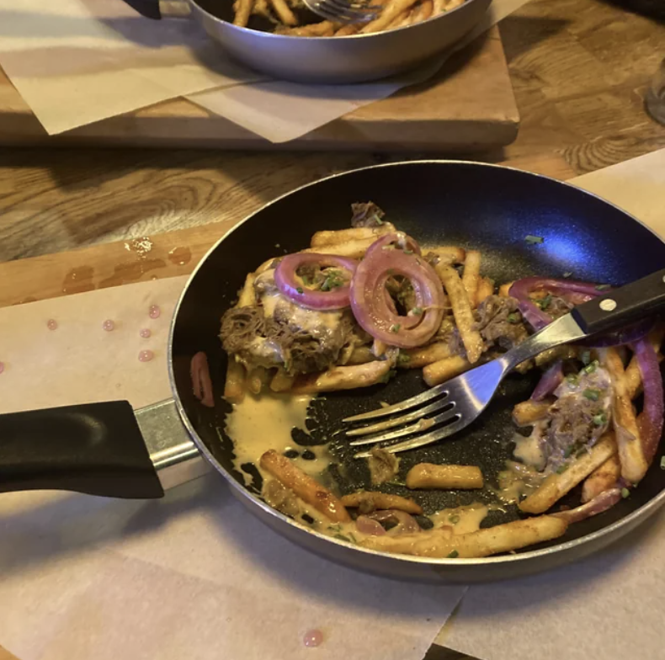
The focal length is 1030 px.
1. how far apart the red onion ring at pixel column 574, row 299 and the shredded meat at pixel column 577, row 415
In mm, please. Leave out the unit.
71
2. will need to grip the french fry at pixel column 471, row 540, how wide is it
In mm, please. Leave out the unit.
10
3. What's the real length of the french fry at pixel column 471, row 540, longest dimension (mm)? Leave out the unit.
85
